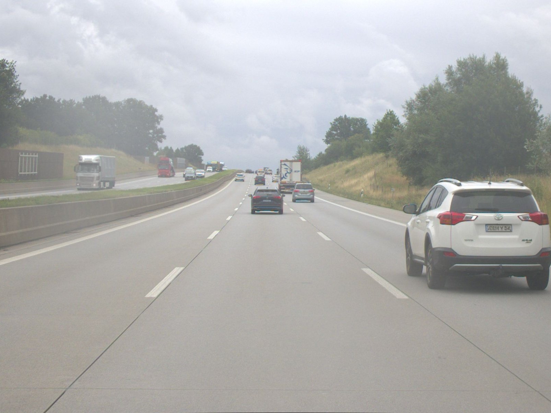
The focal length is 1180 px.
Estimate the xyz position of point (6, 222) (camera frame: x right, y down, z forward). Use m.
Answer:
(-6.65, 0.40, 29.25)

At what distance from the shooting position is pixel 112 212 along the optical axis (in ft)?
158

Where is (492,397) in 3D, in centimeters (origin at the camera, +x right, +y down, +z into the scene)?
(161, 140, 872)

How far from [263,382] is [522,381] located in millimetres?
2099

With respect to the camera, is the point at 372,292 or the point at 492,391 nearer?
the point at 492,391

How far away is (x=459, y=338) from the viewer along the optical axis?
1219cm

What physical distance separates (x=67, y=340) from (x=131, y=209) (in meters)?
43.2

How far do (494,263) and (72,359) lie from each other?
276 inches

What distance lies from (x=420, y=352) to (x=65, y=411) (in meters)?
4.01

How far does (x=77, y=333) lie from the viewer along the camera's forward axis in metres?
12.2

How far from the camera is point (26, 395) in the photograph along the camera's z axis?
857 centimetres

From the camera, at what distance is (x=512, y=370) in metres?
10.1

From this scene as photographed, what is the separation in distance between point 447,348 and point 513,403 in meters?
2.81

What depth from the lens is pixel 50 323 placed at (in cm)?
1317

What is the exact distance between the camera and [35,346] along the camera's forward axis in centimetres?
1121

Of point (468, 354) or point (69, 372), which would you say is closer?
point (69, 372)

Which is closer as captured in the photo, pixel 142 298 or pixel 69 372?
pixel 69 372

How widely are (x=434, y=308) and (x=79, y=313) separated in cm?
445

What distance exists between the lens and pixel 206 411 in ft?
26.4

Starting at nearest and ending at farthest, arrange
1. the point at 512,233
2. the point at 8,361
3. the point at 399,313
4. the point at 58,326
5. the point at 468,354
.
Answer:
the point at 8,361, the point at 468,354, the point at 58,326, the point at 399,313, the point at 512,233

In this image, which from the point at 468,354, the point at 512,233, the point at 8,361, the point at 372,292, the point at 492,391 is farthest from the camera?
the point at 372,292

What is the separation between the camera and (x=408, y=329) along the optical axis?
12956 millimetres

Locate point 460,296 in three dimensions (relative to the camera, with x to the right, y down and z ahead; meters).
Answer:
(2.52, 1.21, 16.02)
